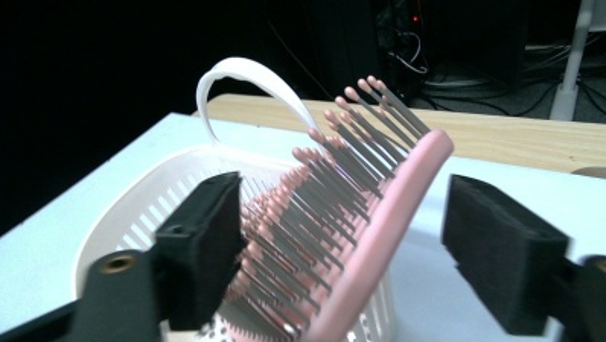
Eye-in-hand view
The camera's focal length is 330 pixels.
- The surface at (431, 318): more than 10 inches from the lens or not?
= no
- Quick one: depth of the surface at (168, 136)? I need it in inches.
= 18.5
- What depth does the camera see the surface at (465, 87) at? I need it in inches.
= 58.8
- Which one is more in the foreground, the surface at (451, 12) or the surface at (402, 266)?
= surface at (402, 266)
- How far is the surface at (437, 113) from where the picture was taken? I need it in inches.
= 14.2
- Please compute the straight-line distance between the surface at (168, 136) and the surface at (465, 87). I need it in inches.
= 56.1
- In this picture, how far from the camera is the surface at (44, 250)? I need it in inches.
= 14.1
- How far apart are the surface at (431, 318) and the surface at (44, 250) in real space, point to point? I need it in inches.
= 15.3
